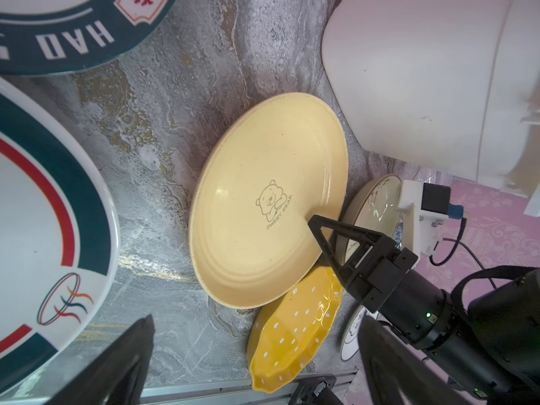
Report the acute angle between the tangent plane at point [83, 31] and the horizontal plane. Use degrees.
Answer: 24 deg
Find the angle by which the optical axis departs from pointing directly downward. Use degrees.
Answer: 47 deg
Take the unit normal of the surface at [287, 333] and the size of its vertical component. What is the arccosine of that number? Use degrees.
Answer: 1 deg
